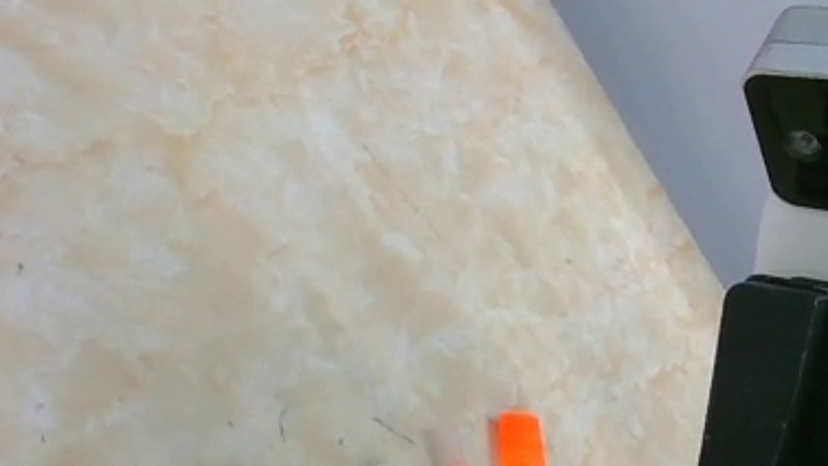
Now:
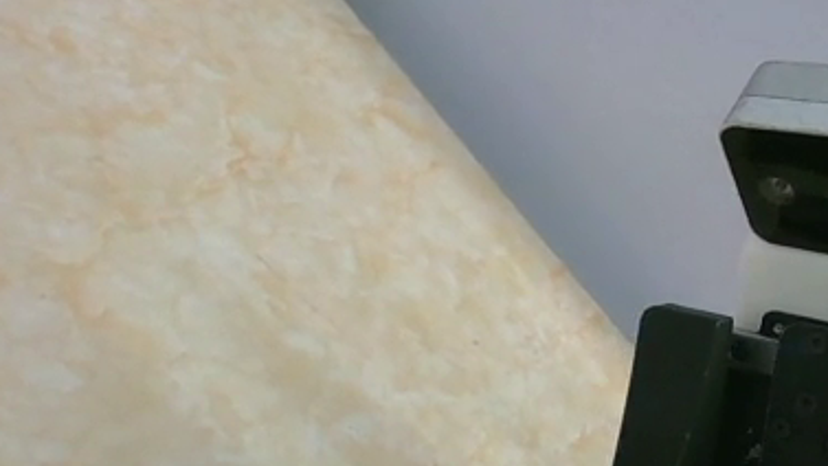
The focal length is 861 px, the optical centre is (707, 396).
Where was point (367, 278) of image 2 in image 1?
[469, 180]
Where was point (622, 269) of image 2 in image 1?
[718, 196]
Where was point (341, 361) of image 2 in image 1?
[437, 269]
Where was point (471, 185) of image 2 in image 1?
[577, 88]
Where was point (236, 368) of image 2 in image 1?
[334, 266]
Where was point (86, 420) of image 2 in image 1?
[186, 309]
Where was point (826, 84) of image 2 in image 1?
moved
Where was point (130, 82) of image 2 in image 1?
out of view
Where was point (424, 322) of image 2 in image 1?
[521, 233]
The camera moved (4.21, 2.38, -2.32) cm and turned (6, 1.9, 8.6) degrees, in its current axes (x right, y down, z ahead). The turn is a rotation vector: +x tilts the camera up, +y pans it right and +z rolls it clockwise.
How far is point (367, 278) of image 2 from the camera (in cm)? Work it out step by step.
In image 1: (469, 180)
Lens distortion: small
Corrected for the turn = (469, 180) rotated by (-6, -1.9, -8.6) degrees = (420, 311)
Shift in x = 420 − 367 = 53 px
Pixels from centre = 420 − 707 = -287 px
Depth = (focal length × move right − pixels from centre × move ahead) ÷ shift = (861 × 4.21 − (-287) × (-2.32)) ÷ 53 = (3624.81 − 665.84) ÷ 53 = 2958.97 ÷ 53 = 55.8 cm
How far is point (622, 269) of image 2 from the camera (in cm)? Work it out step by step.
In image 1: (718, 196)
Lens distortion: small
Corrected for the turn = (718, 196) rotated by (-6, -1.9, -8.6) degrees = (667, 291)
Shift in x = 667 − 622 = 45 px
Pixels from centre = 667 − 707 = -40 px
Depth = (focal length × move right − pixels from centre × move ahead) ÷ shift = (861 × 4.21 − (-40) × (-2.32)) ÷ 45 = (3624.81 − 92.8) ÷ 45 = 3532.01 ÷ 45 = 78.5 cm
